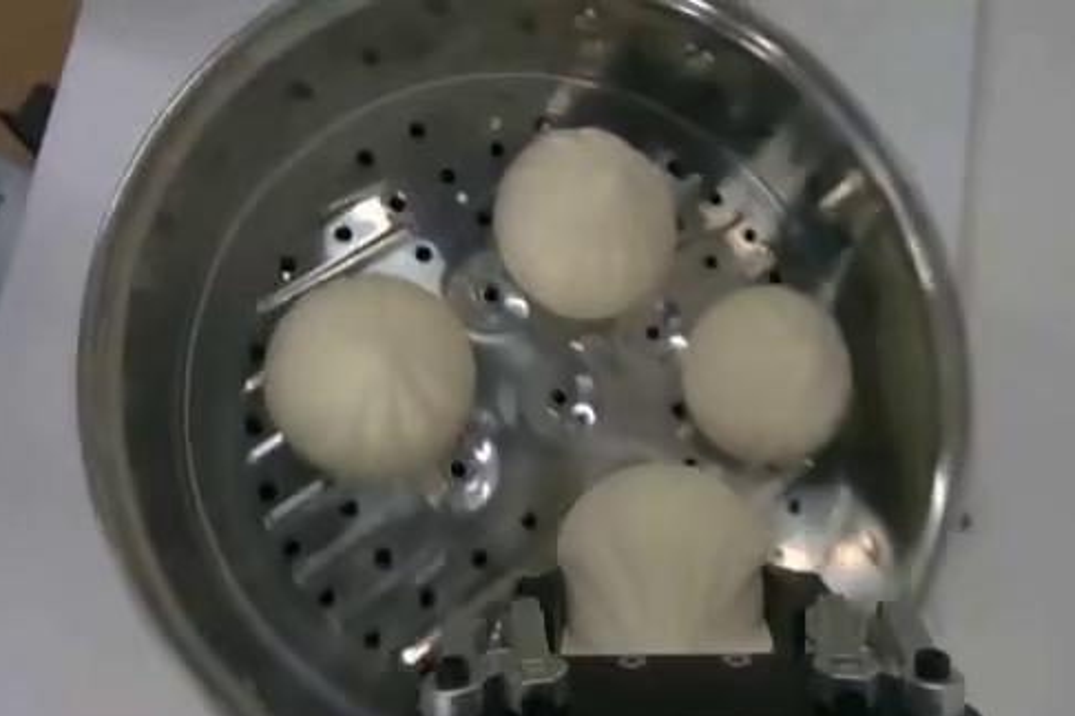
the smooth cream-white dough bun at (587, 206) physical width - 7.0 cm
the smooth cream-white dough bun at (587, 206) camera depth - 27.1 cm
